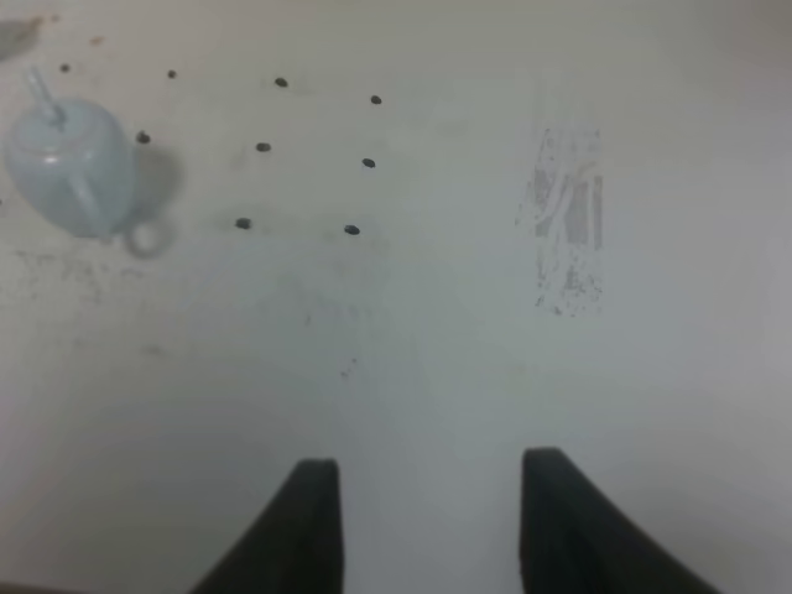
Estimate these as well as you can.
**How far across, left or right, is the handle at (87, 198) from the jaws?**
Left 18.3 cm

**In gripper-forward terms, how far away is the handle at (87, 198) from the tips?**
33.1 cm

